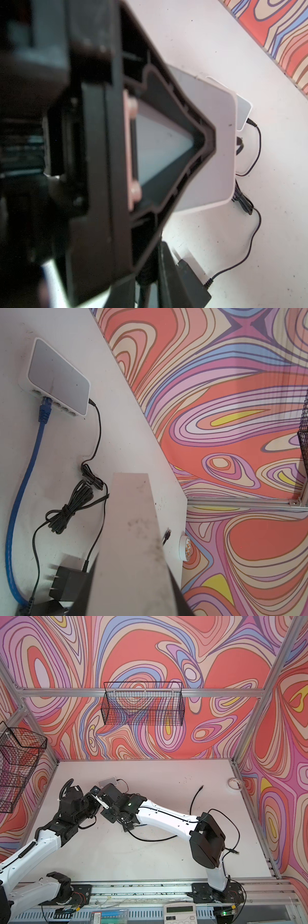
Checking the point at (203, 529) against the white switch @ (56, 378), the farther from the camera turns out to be the point at (203, 529).
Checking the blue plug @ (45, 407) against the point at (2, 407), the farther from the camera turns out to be the blue plug @ (45, 407).
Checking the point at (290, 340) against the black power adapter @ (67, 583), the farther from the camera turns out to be the point at (290, 340).
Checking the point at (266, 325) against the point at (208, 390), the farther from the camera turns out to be the point at (208, 390).
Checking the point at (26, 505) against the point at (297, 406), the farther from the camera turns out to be the point at (297, 406).
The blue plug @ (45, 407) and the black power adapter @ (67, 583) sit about 22.8 cm from each other.
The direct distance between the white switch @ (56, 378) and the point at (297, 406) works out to 57.8 cm.
